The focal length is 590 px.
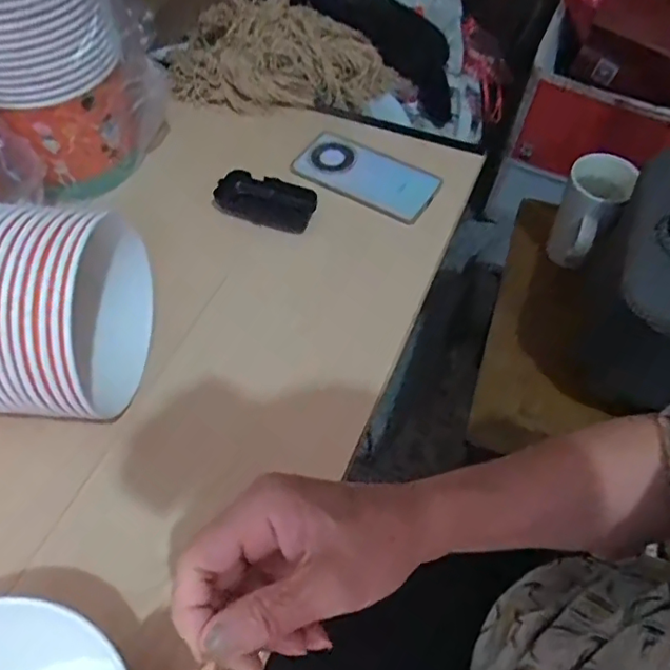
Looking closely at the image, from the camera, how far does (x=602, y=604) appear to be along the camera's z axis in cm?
41.2

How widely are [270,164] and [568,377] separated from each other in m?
0.44

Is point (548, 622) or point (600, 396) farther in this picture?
point (600, 396)

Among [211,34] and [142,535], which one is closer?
[142,535]

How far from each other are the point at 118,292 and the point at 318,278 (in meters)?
0.20

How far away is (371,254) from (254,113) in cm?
25.0

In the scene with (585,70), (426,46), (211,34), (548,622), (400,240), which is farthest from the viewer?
(585,70)

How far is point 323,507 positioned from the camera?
27.9 centimetres

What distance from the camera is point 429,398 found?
1161 millimetres

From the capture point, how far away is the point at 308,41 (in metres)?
0.73

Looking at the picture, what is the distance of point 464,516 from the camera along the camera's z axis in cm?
30.8

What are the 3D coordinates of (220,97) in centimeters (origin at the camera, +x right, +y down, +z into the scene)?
(-14.3, -29.7, 73.8)

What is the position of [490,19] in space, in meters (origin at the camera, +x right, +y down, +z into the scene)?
(0.305, -0.620, 1.162)

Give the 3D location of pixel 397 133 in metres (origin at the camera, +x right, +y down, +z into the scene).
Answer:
(0.075, -0.242, 0.709)

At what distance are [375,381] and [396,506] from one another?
10.20 inches

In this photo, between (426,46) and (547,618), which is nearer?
(547,618)

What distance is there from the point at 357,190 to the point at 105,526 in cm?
42.1

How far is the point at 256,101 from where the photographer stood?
0.73 meters

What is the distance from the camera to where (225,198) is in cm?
64.1

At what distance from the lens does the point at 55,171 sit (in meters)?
0.62

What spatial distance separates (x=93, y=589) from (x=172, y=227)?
37.0 centimetres

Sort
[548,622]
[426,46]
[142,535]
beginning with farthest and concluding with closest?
[426,46] → [142,535] → [548,622]

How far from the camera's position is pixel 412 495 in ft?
0.97
